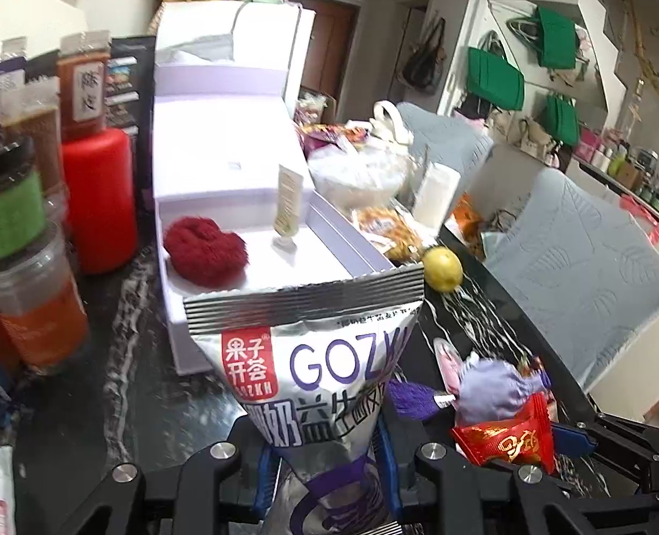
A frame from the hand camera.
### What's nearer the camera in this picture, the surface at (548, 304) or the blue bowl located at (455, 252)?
I can't see the blue bowl here.

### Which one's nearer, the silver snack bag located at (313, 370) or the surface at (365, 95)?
The silver snack bag located at (313, 370).

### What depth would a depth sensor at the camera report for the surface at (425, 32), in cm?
197.0 centimetres.

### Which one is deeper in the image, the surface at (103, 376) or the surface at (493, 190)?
The surface at (493, 190).

